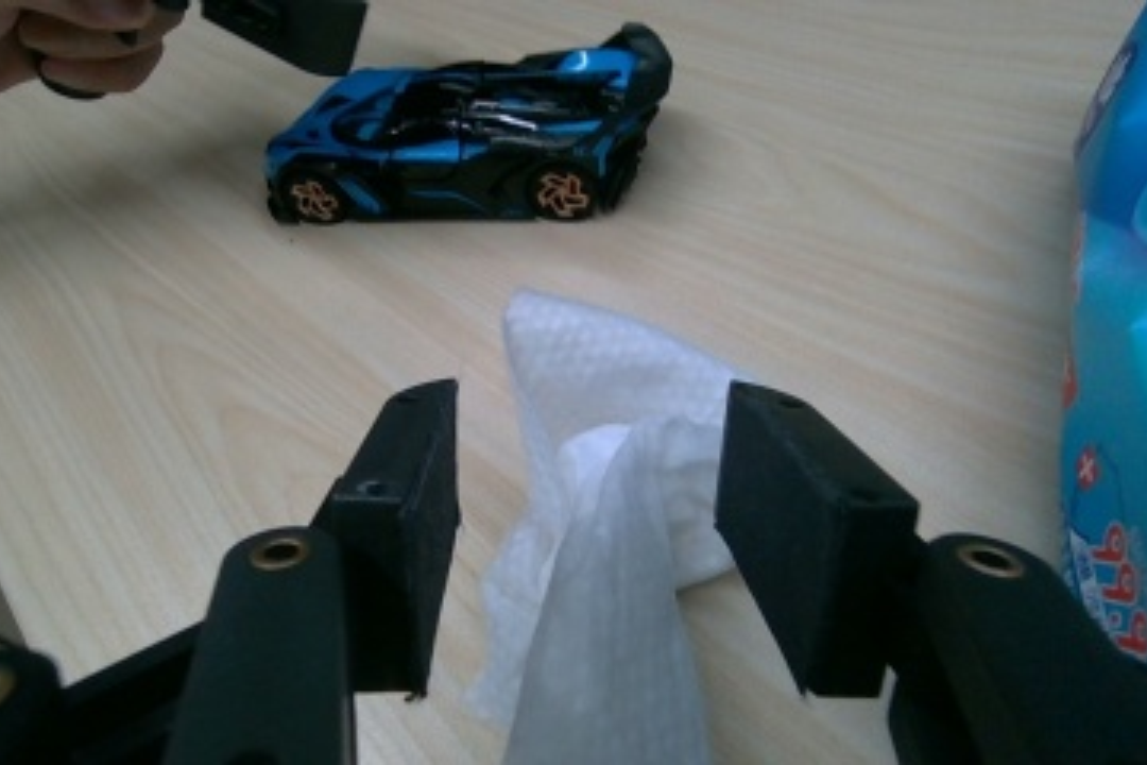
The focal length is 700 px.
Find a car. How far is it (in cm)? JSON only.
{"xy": [466, 145], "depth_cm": 22.1}
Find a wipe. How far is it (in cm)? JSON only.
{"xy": [597, 396], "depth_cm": 12.7}
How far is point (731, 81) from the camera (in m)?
0.27
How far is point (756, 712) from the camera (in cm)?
12.7
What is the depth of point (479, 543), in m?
0.16
